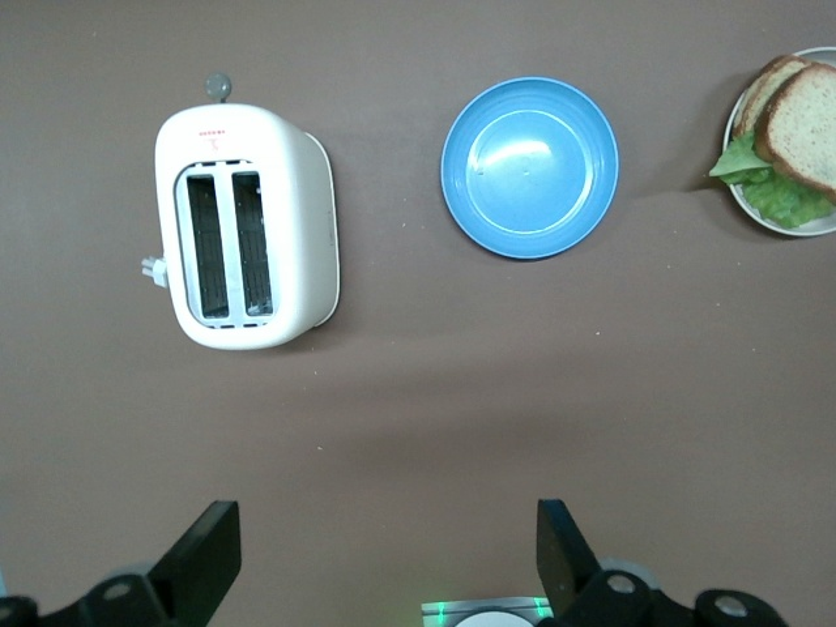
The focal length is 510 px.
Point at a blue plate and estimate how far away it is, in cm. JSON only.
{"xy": [529, 157], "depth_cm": 58.0}
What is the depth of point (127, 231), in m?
0.616
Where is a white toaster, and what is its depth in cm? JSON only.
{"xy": [248, 267], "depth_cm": 47.4}
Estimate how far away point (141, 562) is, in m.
0.691
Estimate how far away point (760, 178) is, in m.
0.550
